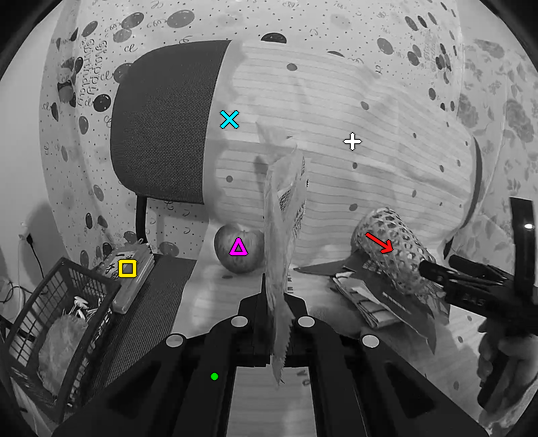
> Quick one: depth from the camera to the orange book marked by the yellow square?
8.5 inches
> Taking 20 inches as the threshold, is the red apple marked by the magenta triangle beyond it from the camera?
No
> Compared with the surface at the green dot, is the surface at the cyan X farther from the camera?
Yes
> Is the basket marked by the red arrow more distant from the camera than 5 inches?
Yes
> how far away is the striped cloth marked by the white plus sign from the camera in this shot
10.2 inches
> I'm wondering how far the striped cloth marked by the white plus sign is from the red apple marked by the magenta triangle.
8.5 inches
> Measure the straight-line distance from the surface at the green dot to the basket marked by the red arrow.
10.8 inches
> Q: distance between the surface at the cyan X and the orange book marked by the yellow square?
9.3 inches
